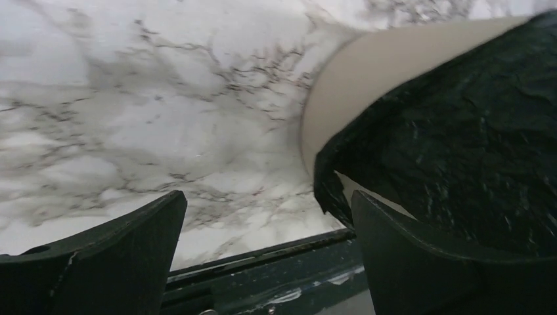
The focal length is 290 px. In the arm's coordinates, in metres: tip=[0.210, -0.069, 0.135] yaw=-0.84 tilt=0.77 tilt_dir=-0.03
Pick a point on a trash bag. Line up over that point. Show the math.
Trash bag: pixel (447, 147)
Spot straight below the gripper: (192, 142)
Gap right in the picture ≈ 0.095 m
Gap up in the picture ≈ 0.022 m
Picture right, in the arm's axes = (cos(yaw), sin(yaw)) = (cos(-0.84), sin(-0.84)) = (0.667, -0.745)
Picture up, in the arm's axes = (-sin(yaw), cos(yaw)) = (0.745, 0.667)
Move = gap right × picture right + gap up × picture up = 0.095 × (0.667, -0.745) + 0.022 × (0.745, 0.667) = (0.080, -0.056) m
Target = tip + move = (0.210, -0.069) + (0.080, -0.056) = (0.290, -0.125) m
Distance to move = √(0.080² + (-0.056)²) = 0.098 m
Already lined up (within 0.02 m)? 0.098 ≥ 0.02, so no
